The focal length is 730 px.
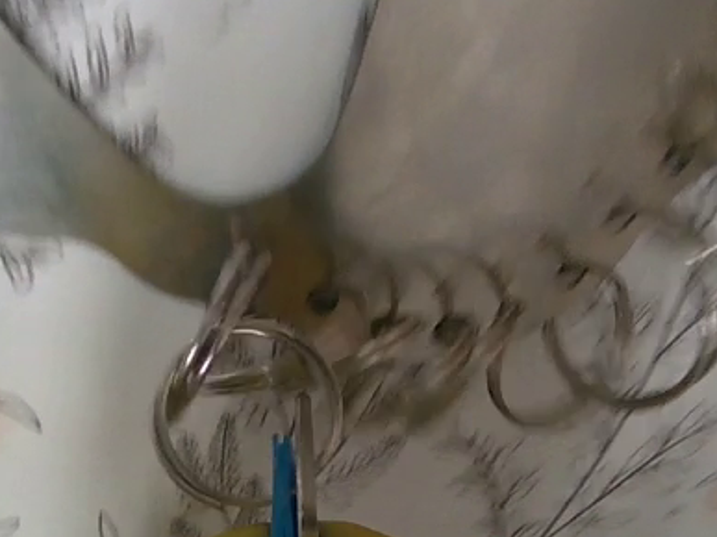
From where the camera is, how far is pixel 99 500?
0.099m

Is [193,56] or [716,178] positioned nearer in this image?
[193,56]

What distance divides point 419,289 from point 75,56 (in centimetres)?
5.2

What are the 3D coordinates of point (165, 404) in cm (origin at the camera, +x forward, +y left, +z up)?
(9.5, 2.6, -1.8)

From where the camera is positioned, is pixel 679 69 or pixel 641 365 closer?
pixel 679 69

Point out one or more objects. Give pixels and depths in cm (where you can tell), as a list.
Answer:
- key (284,519): 7.7 cm
- keyring (327,382)

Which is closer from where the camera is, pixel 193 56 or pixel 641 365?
pixel 193 56

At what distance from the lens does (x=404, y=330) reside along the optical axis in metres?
0.101

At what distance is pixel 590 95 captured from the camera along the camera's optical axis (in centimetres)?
9.2

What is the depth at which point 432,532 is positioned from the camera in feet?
0.399

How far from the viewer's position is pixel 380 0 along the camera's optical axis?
79 mm

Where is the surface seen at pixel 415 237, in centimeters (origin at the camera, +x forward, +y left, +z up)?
(9.4, -0.7, 0.4)

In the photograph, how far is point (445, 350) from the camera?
4.11 inches

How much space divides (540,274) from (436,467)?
0.114 feet

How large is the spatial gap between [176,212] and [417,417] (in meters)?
0.049

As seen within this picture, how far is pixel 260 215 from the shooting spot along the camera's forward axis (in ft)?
0.284

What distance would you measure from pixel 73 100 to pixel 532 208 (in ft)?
0.192

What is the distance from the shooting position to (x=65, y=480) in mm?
95
